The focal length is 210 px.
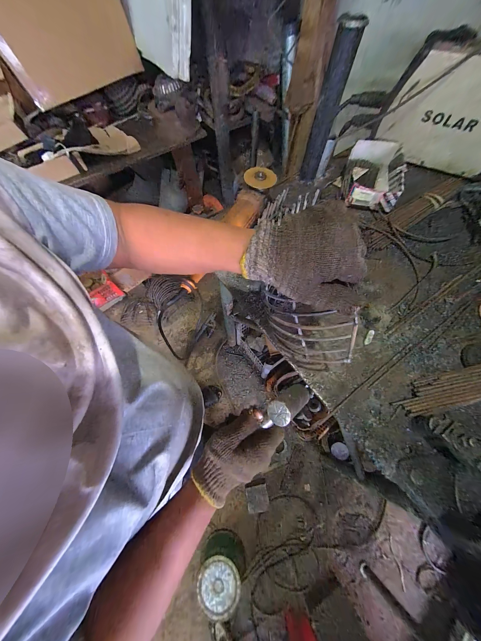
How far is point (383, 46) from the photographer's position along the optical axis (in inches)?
29.29

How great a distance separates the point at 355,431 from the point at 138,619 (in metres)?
0.355

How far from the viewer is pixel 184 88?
85.0 cm

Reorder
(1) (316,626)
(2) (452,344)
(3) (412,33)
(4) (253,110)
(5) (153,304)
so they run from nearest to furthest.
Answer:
(2) (452,344), (3) (412,33), (1) (316,626), (4) (253,110), (5) (153,304)

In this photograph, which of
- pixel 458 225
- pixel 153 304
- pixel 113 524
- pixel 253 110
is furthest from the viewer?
pixel 153 304

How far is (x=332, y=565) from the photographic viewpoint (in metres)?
0.901

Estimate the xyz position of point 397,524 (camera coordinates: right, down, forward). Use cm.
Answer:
(72.7, 94.3, 96.0)

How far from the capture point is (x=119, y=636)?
201 millimetres

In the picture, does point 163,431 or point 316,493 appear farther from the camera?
point 316,493

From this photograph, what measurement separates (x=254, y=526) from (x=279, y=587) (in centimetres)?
22.8

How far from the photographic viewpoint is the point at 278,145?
111.6 centimetres

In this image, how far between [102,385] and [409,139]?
0.962 metres

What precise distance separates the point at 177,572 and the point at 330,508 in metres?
1.086

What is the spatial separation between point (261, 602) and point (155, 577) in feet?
3.736

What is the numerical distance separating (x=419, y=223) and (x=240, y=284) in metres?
0.511

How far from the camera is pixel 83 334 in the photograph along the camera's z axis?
0.191 meters

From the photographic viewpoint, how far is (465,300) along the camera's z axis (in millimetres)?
469

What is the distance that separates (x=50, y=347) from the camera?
0.168 metres

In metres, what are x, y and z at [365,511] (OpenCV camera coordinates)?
(0.588, 0.896, 0.974)

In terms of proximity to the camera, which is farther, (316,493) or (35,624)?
(316,493)

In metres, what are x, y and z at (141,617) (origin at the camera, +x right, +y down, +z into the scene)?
(-0.102, 0.308, 0.215)

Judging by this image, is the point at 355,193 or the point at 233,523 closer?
the point at 355,193

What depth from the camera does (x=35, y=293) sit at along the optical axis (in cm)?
17.5
